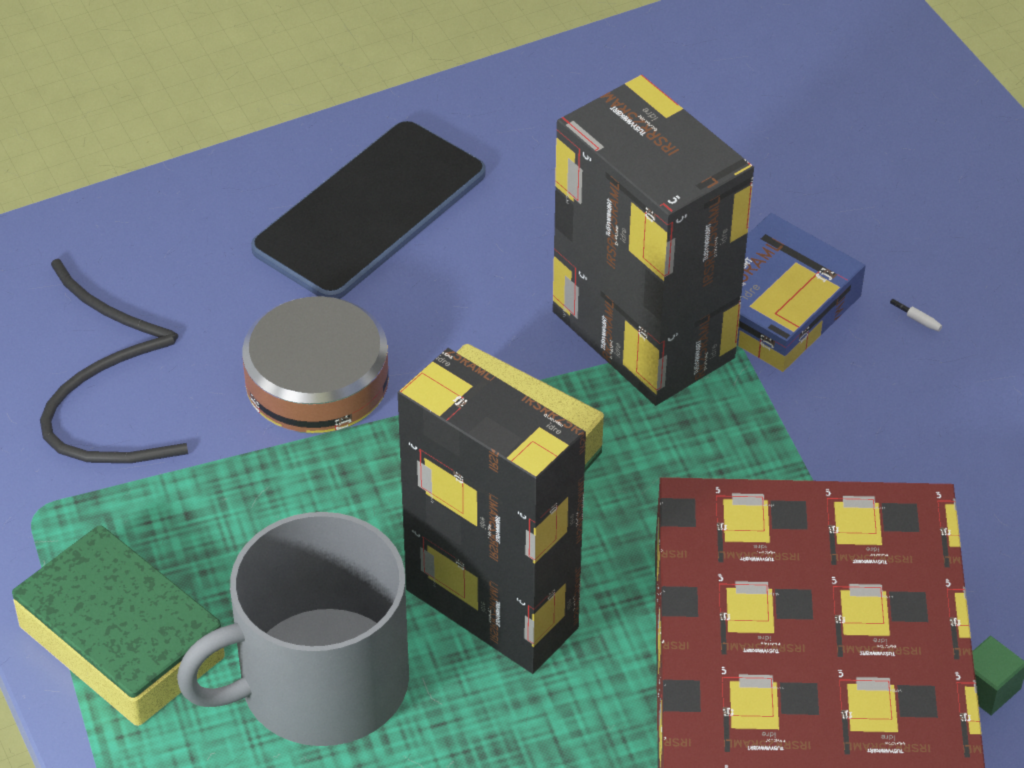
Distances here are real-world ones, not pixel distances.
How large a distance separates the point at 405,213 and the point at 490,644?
33.3 cm

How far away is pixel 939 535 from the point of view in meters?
1.419

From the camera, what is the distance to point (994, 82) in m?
1.754

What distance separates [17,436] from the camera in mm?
1546

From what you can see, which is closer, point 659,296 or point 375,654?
point 375,654

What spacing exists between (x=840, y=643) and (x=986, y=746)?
0.105 metres

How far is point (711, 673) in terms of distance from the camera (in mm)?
1358

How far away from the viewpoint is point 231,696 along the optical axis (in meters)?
1.395

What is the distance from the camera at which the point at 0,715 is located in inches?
93.57

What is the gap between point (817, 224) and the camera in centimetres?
166.5

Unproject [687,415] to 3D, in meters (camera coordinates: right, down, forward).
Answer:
(0.103, 0.019, 1.558)

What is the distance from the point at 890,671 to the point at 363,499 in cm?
33.0

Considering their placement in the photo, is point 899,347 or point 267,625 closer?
point 267,625

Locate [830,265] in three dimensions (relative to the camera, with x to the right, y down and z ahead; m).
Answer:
(0.193, -0.072, 1.601)

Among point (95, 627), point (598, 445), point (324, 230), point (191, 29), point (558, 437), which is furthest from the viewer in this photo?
point (191, 29)

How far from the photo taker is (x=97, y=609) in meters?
1.422

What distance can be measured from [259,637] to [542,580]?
151mm
